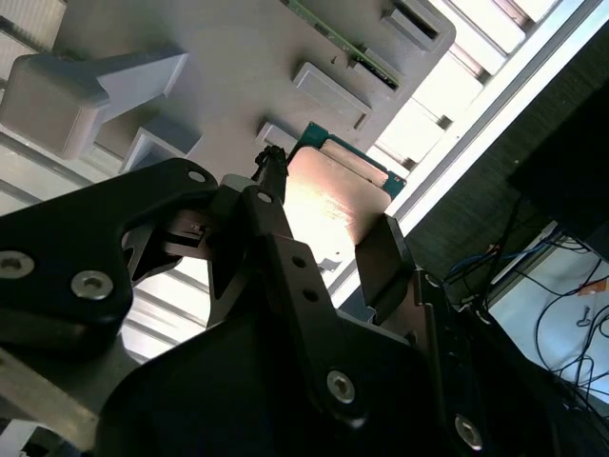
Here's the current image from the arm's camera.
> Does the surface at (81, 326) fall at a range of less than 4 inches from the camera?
yes
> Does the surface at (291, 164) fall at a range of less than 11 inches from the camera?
yes
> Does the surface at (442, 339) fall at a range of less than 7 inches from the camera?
yes
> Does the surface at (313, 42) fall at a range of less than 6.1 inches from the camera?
no
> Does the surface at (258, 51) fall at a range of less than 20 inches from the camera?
yes
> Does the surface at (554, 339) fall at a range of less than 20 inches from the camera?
no
